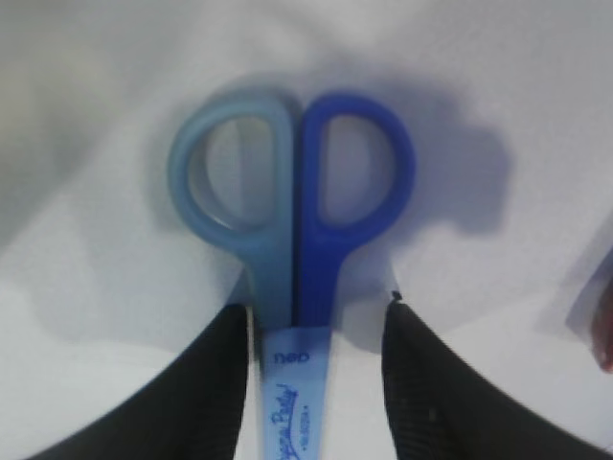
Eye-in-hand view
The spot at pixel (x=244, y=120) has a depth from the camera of 10.0 centimeters.
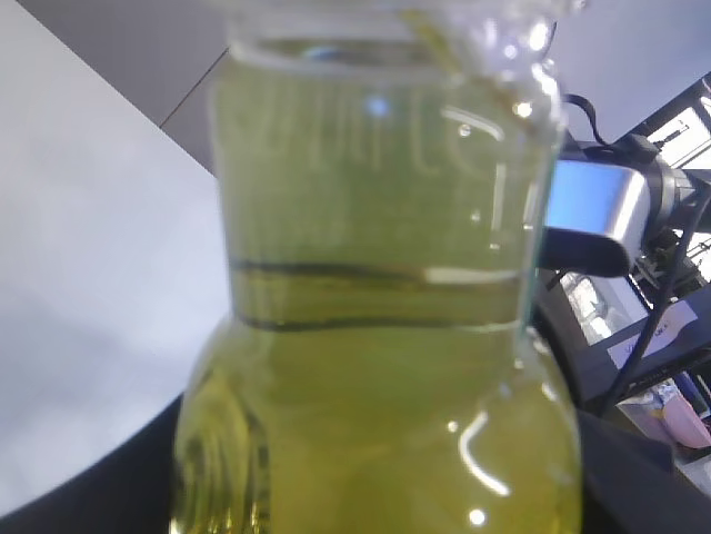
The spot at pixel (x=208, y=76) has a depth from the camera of 78.2 centimeters.
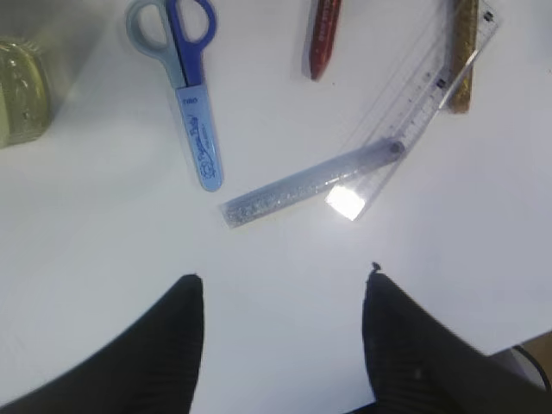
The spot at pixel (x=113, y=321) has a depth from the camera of 30.0 centimeters.
